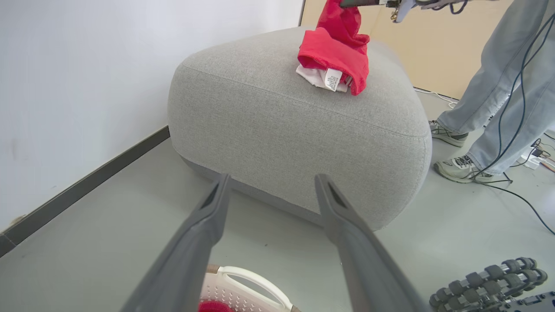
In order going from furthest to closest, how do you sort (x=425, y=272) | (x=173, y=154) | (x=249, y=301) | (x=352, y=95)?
(x=173, y=154)
(x=425, y=272)
(x=352, y=95)
(x=249, y=301)

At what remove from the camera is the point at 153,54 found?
56.8cm

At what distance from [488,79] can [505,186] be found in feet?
1.462

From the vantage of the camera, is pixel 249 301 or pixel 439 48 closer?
pixel 249 301

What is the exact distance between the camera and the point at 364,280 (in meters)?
0.057

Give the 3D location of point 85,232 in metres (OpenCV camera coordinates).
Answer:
(-0.410, 0.172, 0.433)

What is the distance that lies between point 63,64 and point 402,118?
62.5 centimetres

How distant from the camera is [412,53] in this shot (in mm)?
1565

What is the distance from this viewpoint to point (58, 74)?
38.1 centimetres

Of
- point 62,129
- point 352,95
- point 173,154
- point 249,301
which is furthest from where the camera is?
point 173,154

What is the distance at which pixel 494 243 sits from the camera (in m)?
0.590

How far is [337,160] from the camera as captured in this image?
1.170ft

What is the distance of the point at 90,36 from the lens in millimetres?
409

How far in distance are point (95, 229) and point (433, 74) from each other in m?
2.120

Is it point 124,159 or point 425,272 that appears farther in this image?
point 124,159

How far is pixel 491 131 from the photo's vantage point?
743 millimetres

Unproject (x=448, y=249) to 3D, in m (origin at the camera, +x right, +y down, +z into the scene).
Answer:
(0.460, 0.264, 0.553)

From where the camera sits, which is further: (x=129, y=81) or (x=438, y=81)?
(x=438, y=81)

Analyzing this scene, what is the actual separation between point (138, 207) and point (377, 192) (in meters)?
0.525

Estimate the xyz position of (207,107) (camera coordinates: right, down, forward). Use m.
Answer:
(-0.134, -0.083, 0.403)

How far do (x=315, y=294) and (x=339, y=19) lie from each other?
0.525 m

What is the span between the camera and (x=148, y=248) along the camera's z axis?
433 millimetres

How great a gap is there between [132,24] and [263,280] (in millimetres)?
602
